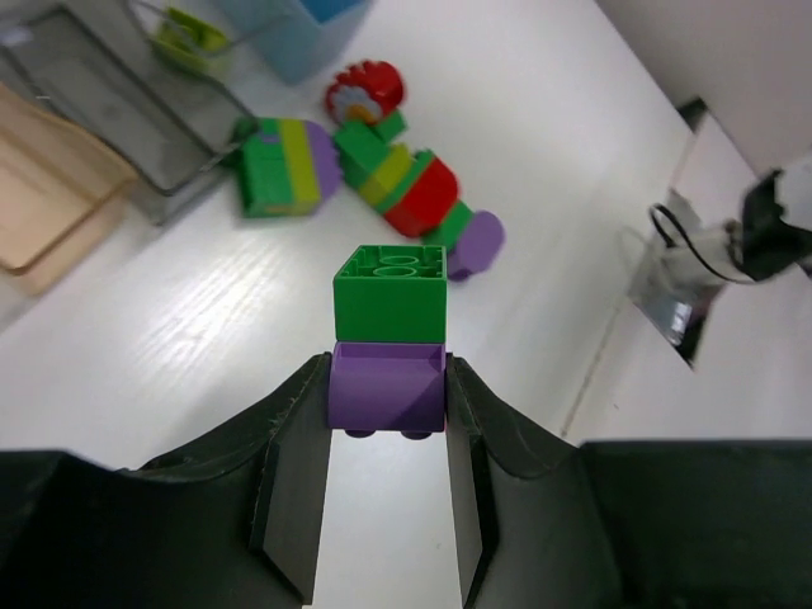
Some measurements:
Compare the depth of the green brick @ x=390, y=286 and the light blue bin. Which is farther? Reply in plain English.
The light blue bin is further away.
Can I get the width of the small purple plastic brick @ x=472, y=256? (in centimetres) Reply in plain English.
Around 3.5 centimeters, I'd say.
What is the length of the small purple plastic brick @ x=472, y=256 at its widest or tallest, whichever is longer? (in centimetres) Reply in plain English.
About 6.6 centimeters.
